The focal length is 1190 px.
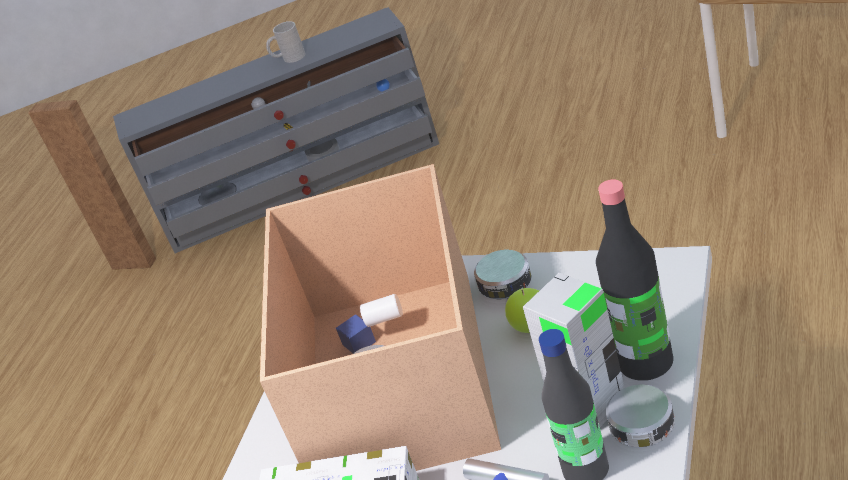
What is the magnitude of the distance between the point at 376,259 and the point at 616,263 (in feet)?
1.532

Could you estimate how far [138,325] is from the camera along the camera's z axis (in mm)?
3414

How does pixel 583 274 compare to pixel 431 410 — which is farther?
pixel 583 274

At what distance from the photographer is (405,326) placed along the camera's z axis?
1.827 m

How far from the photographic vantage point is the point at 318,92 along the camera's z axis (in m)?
3.415

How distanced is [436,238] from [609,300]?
371 millimetres

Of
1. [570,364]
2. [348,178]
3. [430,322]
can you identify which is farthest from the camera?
[348,178]

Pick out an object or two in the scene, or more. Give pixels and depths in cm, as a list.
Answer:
- can (502, 274): 181.4 cm
- box (581, 334): 147.5 cm

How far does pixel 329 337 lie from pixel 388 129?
1809mm

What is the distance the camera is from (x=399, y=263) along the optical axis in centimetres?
185.5

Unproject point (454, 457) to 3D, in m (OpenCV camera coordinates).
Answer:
(0.041, 0.289, 1.583)

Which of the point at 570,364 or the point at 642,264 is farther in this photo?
the point at 642,264

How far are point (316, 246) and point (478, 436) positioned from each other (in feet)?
1.407

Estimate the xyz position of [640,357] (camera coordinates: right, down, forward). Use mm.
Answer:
(289, 157, 1588)

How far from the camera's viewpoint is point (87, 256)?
3776mm

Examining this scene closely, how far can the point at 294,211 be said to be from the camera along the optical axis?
70.11 inches

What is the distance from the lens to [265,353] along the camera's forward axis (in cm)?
151.5

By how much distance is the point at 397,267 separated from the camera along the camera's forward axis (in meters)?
1.859
